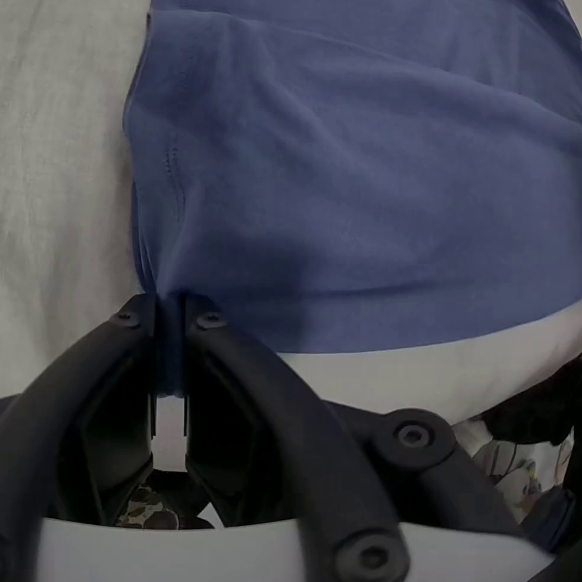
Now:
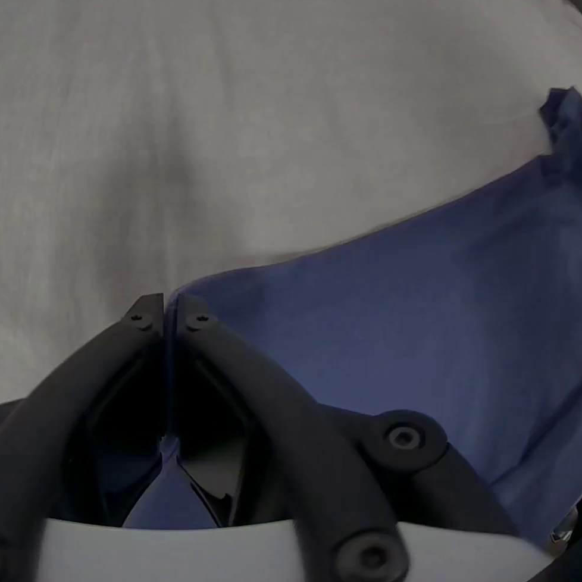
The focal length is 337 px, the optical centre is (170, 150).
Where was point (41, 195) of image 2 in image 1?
out of view
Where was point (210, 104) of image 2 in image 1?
out of view
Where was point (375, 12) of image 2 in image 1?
out of view
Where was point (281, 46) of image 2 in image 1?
out of view
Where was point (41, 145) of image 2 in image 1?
out of view
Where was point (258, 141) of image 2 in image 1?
out of view
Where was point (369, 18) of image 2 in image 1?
out of view
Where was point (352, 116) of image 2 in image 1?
out of view
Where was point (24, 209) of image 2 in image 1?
out of view
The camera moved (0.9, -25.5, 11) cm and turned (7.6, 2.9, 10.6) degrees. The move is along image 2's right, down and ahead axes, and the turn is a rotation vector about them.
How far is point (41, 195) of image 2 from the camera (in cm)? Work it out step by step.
In image 1: out of view, so can't triangulate
Estimated depth: about 18.6 cm
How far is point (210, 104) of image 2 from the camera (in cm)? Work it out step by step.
In image 1: out of view, so can't triangulate
Estimated depth: about 22.3 cm
